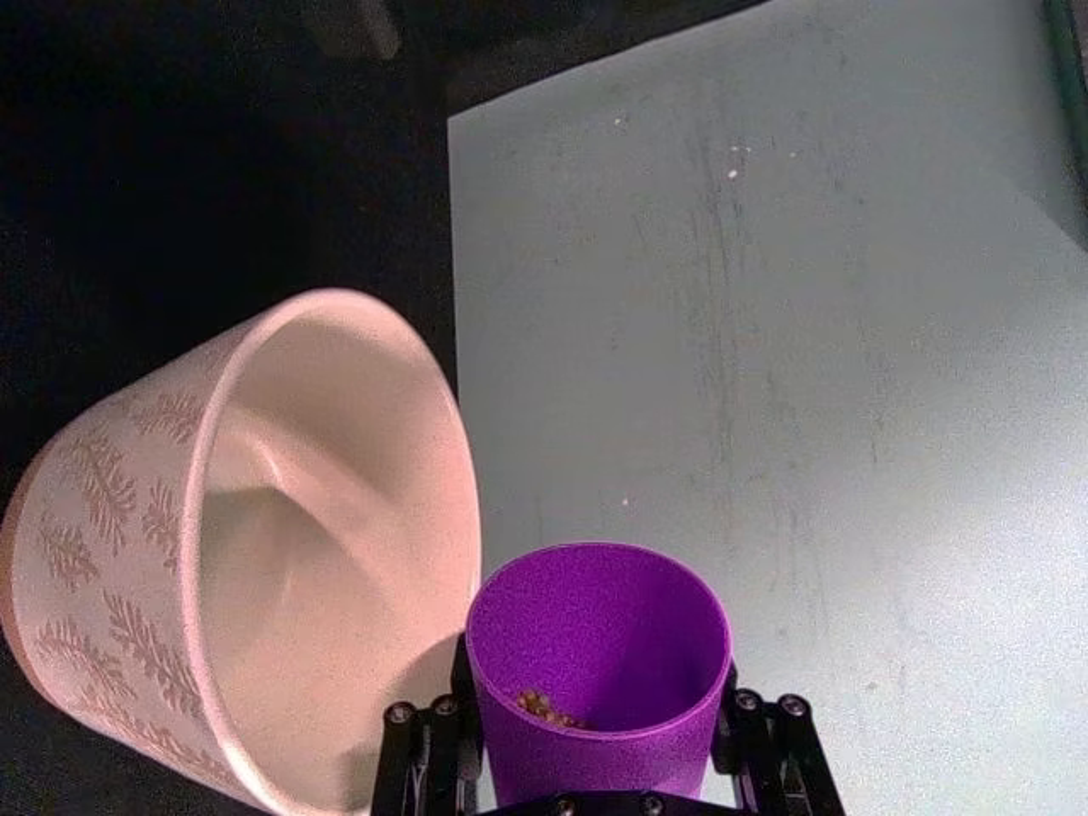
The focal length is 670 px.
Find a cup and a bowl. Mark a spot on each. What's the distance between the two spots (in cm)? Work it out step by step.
Cup: at (597, 663), depth ≈ 15.9 cm
Bowl: at (119, 510), depth ≈ 13.2 cm
Gap in the image plane ≈ 10.5 cm
Depth gap = 15.9 - 13.2 = 2.7 cm
Straight-line distance = √(gap in the image plane² + depth gap²) = √(10.5² + 2.7²) = 10.8 cm
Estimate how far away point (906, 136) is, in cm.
64.4
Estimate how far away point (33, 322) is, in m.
0.172
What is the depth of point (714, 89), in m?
0.707
